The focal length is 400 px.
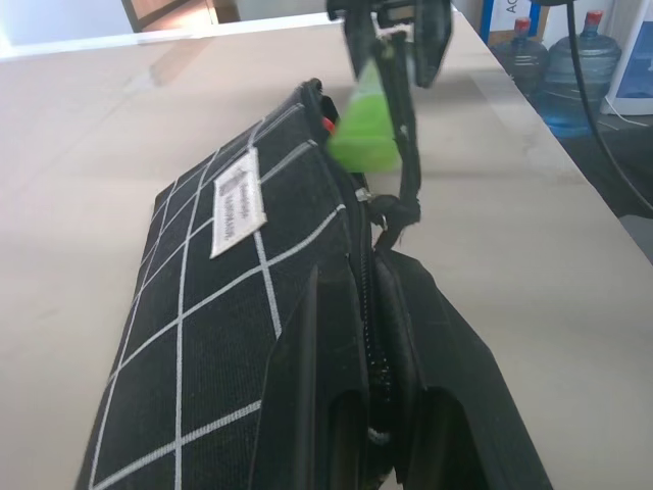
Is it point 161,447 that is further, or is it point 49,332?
point 49,332

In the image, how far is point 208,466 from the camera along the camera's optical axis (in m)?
0.109

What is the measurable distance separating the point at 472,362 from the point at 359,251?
0.153 feet

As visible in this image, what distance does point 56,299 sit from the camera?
237 millimetres

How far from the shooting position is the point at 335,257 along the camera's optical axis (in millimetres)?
86

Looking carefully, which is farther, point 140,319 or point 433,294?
point 140,319

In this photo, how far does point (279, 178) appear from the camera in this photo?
0.530 ft

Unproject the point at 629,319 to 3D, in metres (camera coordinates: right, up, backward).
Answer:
(0.133, -0.032, -0.176)

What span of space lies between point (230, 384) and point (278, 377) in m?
0.067

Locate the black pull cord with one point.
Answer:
(399, 209)

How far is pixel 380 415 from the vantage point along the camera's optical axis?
6.5 centimetres

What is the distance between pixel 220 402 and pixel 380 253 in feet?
0.228

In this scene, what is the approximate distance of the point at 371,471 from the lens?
6.4 centimetres

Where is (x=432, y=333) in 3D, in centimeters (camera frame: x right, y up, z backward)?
(1.7, -1.4, -6.5)

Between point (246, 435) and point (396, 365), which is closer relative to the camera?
point (396, 365)

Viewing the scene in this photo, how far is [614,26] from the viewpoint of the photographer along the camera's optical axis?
111.2 centimetres

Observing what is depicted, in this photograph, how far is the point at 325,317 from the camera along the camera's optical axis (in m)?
0.067

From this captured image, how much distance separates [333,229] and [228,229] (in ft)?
0.221
